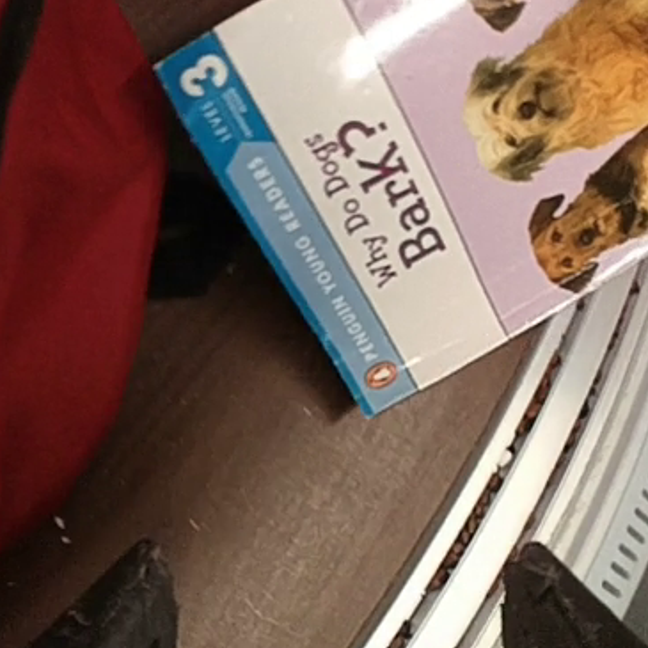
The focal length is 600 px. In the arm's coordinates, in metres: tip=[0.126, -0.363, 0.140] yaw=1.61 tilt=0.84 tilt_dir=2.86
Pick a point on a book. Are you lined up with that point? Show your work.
Book: pixel (469, 119)
Where the gripper would land if lowered straight down: (221, 521)
Offset right in the image ≈ 0.059 m
Offset up in the image ≈ 0.130 m
Image right, in the arm's axes = (cos(yaw), sin(yaw)) = (cos(1.61), sin(1.61)) = (-0.039, 0.999)
Image up, in the arm's axes = (-sin(yaw), cos(yaw)) = (-0.999, -0.039)
Move = offset right * image right + offset up * image up = 0.059 * (-0.039, 0.999) + 0.130 * (-0.999, -0.039) = (-0.132, 0.054) m
Target = tip + move = (0.126, -0.363) + (-0.132, 0.054) = (-0.006, -0.309) m
Length of the move = sqrt((-0.132)^2 + 0.054^2) = 0.143 m
Lined up (within 0.02 m)? 0.143 >= 0.02, so no
